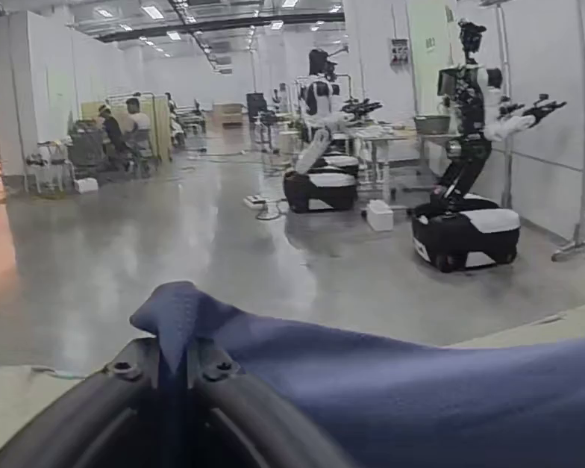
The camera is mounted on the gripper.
What's the camera depth reading for the surface at x=303, y=94? Tell me briefly.
Estimated at 3.97 meters.
Which one's nearer, the surface at x=221, y=181 or the surface at x=439, y=4? Answer in a sentence.
The surface at x=439, y=4 is nearer.
So how far away from us is the surface at x=205, y=211 in this picture? Answer in a sentence.
I'd estimate 4.38 meters.
Depth comparison between the surface at x=280, y=202 and the surface at x=111, y=345: which is farther? Answer in a sentence.
The surface at x=280, y=202 is deeper.
what is distance of the surface at x=234, y=290 to the camera
Tell me briefly.
Maybe 2.63 meters.
